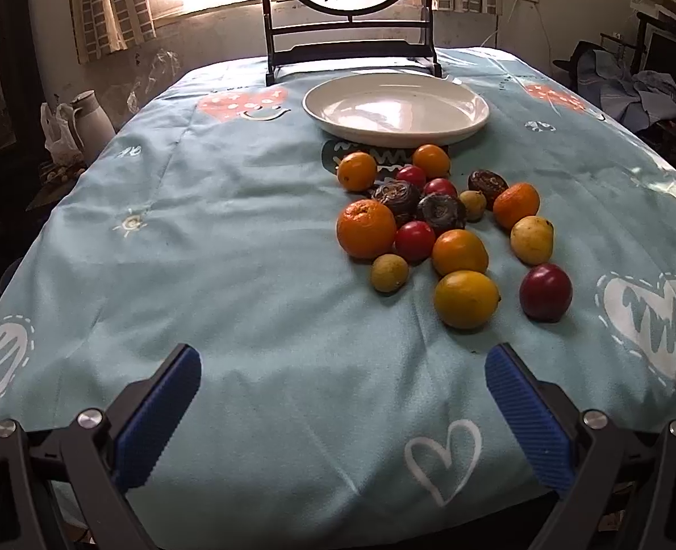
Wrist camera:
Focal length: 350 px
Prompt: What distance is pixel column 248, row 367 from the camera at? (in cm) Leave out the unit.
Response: 20.3

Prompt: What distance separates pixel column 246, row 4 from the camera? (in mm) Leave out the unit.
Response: 960

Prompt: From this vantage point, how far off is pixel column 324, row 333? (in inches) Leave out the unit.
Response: 8.7

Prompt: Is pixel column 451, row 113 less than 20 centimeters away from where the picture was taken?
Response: No

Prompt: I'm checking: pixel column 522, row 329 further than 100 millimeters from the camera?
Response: Yes

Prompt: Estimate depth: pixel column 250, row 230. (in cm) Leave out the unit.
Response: 30.0

